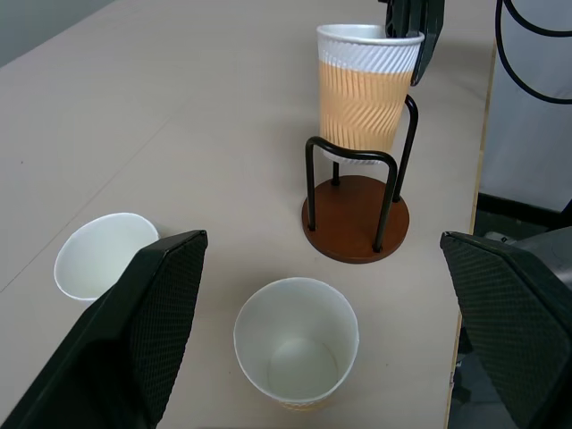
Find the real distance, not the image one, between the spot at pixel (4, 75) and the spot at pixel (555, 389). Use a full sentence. The real-world distance between the spot at pixel (4, 75) and the spot at pixel (555, 389) is approximately 32.4 in.
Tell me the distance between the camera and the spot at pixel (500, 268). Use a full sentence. The depth of the spot at pixel (500, 268) is 3.0 in.
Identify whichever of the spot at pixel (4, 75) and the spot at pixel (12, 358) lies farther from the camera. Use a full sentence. Of the spot at pixel (4, 75) and the spot at pixel (12, 358), the one with the larger depth is the spot at pixel (4, 75).
